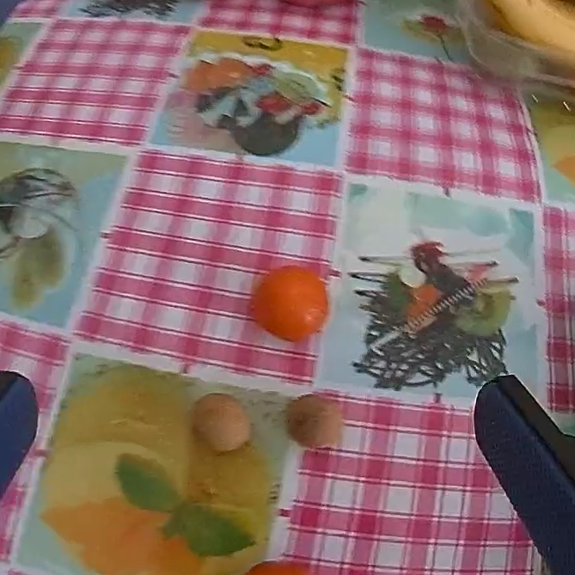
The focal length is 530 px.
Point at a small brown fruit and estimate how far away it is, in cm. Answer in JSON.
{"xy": [311, 417], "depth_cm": 21.0}
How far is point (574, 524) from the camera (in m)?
0.062
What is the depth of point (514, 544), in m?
0.189
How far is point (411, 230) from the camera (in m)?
0.278
